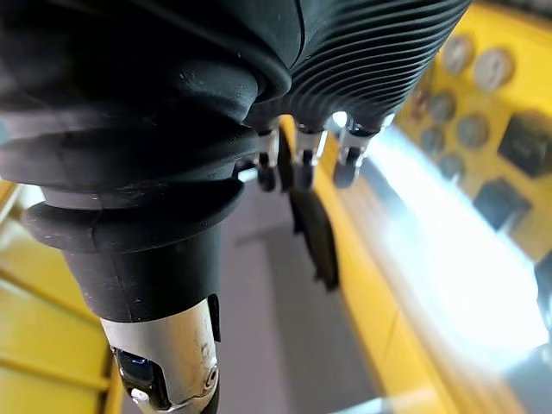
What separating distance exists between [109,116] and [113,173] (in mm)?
10

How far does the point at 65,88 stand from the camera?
43 millimetres

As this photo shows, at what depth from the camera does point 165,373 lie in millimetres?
82

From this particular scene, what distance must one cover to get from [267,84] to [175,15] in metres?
0.027

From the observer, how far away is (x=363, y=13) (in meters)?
0.063

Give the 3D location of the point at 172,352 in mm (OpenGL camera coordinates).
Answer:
(-30, -41, -80)

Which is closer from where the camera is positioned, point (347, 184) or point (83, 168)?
point (83, 168)

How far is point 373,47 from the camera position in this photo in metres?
0.070

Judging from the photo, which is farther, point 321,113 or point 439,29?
point 321,113

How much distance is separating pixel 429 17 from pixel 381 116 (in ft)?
0.143

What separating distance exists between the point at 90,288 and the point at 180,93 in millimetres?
55

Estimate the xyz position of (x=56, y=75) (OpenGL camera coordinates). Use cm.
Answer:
(-3.4, 2.3, -4.1)

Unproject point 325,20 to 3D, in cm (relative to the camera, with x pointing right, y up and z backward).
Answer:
(1.3, 4.6, -6.1)

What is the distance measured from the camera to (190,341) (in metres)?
0.083

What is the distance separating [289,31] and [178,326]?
81 mm

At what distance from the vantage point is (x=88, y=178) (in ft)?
0.167

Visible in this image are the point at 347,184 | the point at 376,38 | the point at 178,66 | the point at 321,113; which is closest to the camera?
the point at 178,66

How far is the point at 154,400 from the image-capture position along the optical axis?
0.273ft

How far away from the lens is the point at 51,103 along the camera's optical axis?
4.4 centimetres

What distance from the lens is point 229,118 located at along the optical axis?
0.200 ft

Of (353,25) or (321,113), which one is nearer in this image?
(353,25)

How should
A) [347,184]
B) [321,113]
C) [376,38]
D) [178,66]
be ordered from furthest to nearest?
[347,184] > [321,113] > [376,38] > [178,66]
